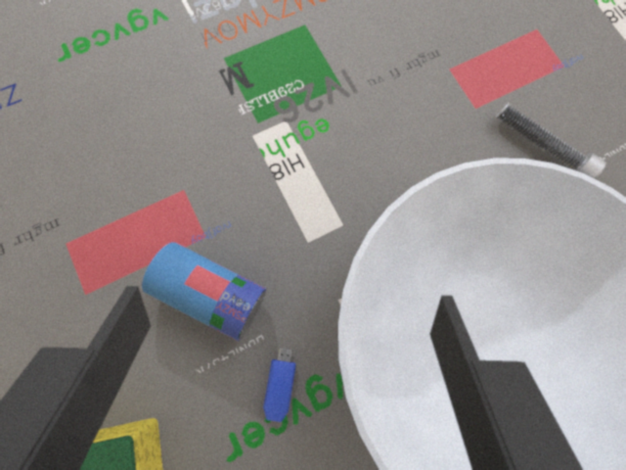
depth to the plug at (x=279, y=386) (metres) = 0.212
the battery at (x=203, y=290) distance from viewpoint (metres) = 0.196
sensor-to-bolt at (x=552, y=143) distance (metres) = 0.244
